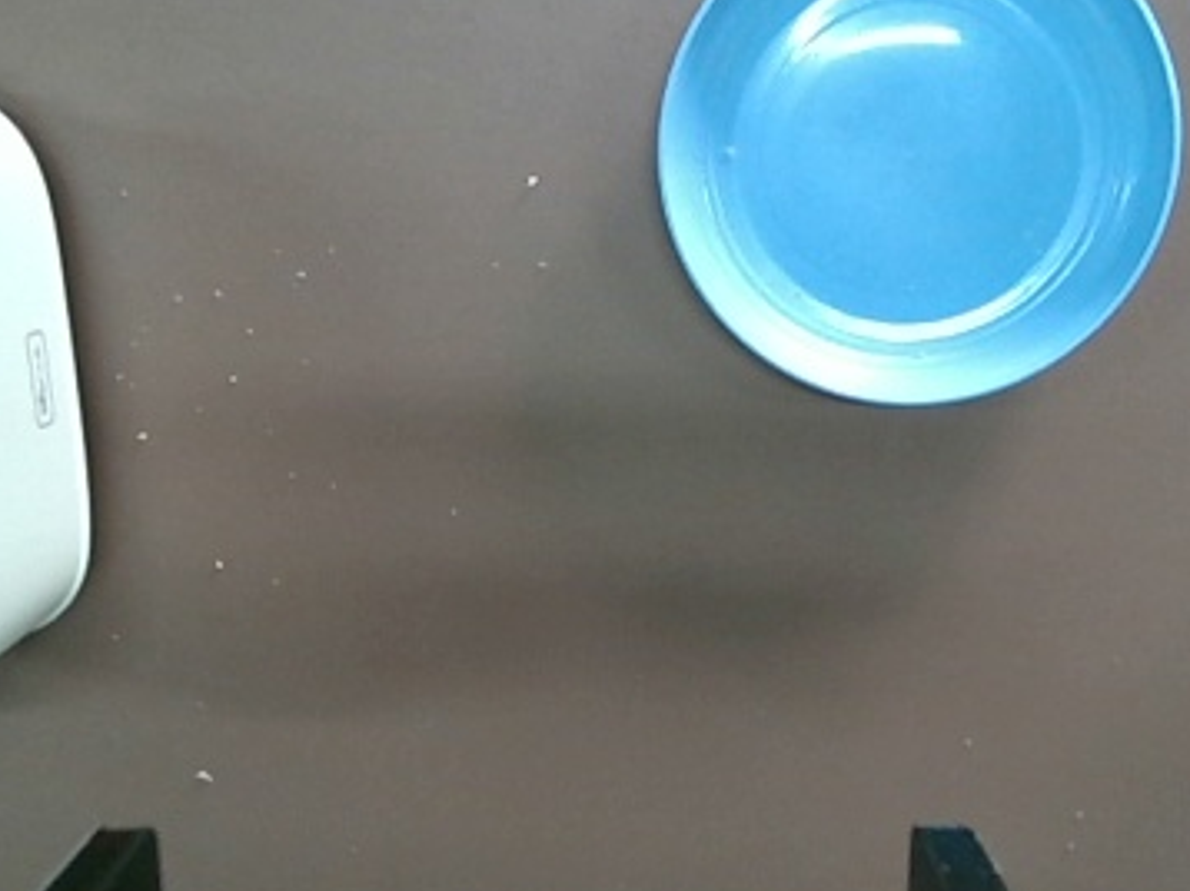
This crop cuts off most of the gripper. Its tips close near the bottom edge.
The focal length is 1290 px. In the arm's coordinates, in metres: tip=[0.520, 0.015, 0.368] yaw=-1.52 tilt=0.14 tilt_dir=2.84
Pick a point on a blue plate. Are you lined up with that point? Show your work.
Blue plate: pixel (922, 131)
Going straight down, the gripper lands at: (637, 321)
Gap right in the picture ≈ 0.114 m
Gap up in the picture ≈ 0.074 m
Picture right, in the arm's axes = (cos(yaw), sin(yaw)) = (cos(-1.52), sin(-1.52)) = (0.051, -0.999)
Picture up, in the arm's axes = (-sin(yaw), cos(yaw)) = (0.999, 0.051)
Move = gap right × picture right + gap up × picture up = 0.114 × (0.051, -0.999) + 0.074 × (0.999, 0.051) = (0.080, -0.110) m
Goal = tip + move = (0.520, 0.015) + (0.080, -0.110) = (0.600, -0.095) m
Length of the move = √(0.080² + (-0.110)²) = 0.136 m
Lined up (within 0.02 m)? 0.136 ≥ 0.02, so no
